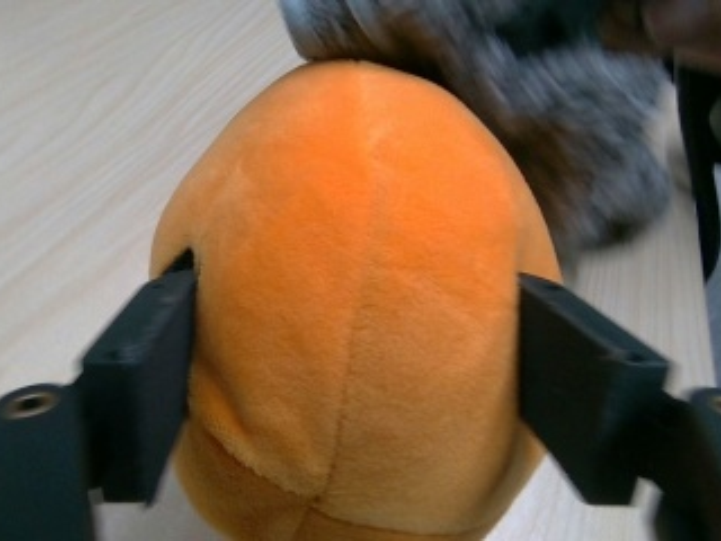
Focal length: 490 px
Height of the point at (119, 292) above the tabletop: 0cm
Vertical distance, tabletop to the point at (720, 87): 4cm
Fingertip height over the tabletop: 8cm
